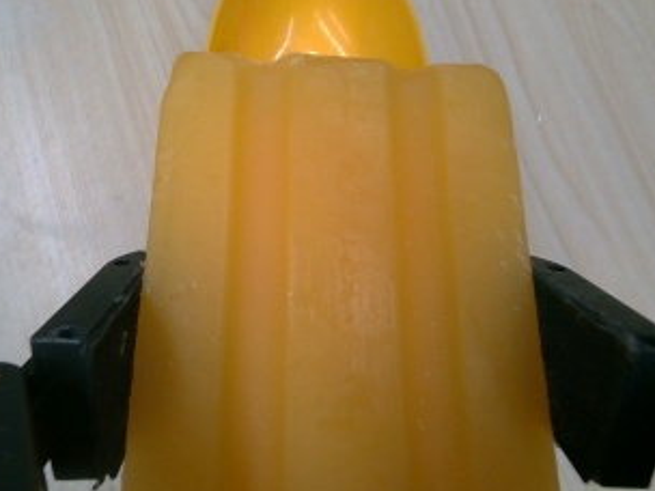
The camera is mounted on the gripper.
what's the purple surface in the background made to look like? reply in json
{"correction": "the surface isn't purple, it's a pale beige", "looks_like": "wood grain"}
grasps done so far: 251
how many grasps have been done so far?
251 grasps have been done so far.
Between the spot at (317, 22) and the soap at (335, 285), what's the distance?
12.7 centimeters
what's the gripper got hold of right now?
it's got a yellowish-orange block with grooves running along it between its black jaws.
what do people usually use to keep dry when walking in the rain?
an umbrella or raincoat
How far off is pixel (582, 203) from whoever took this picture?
23.0 centimeters
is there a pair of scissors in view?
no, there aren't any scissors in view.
